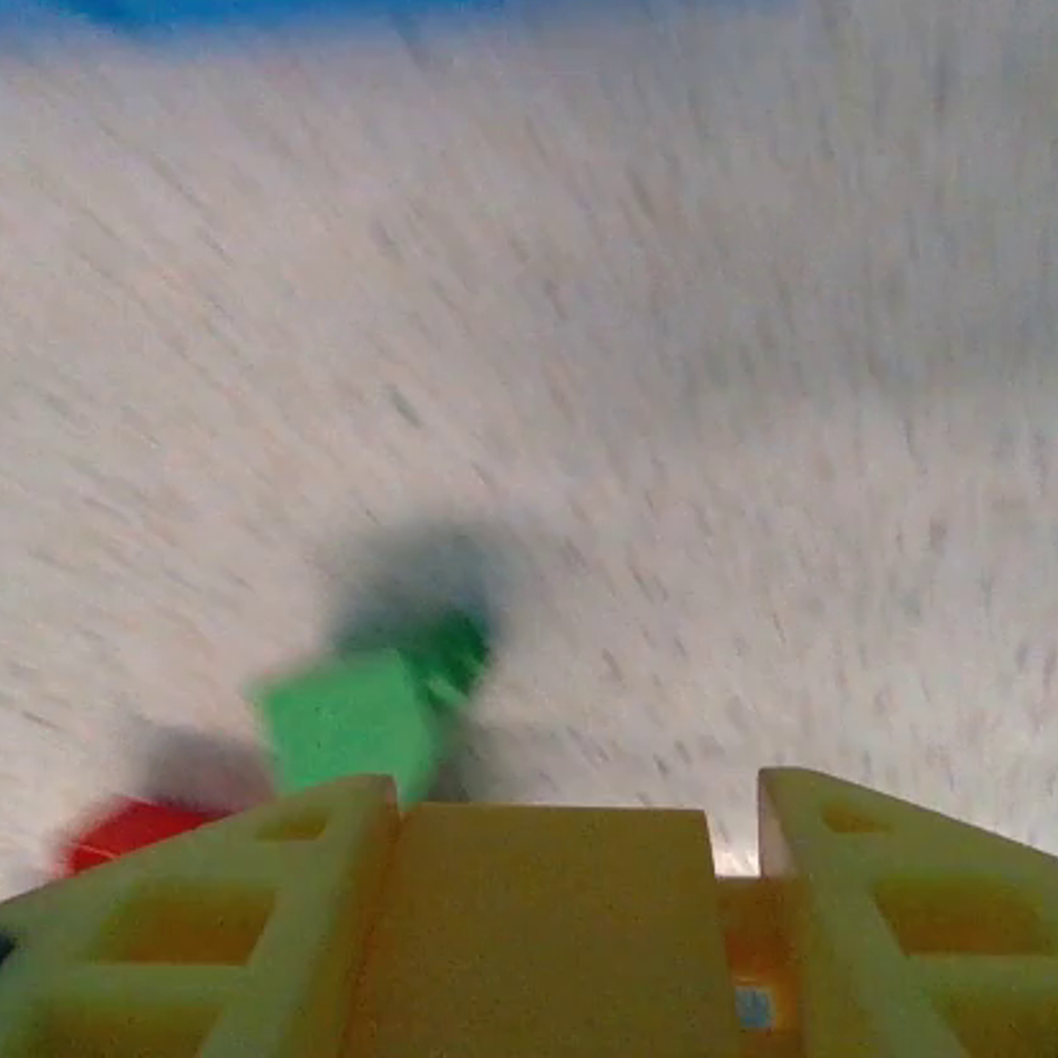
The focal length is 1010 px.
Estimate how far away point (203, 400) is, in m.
0.196
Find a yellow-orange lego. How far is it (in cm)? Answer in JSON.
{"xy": [539, 918], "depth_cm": 8.0}
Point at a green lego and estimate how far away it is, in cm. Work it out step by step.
Pixel: (354, 713)
Edge pixels: (269, 757), (469, 693)
Apparent size = sqrt((469 - 269)^2 + (757 - 693)^2) = 210 px
Real size ≈ 3.4 cm
Distance from the camera = focal length * real size / apparent size = 1010 * 3.4 / 210 = 16.4 cm
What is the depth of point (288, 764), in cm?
16.4
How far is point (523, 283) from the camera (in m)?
0.183
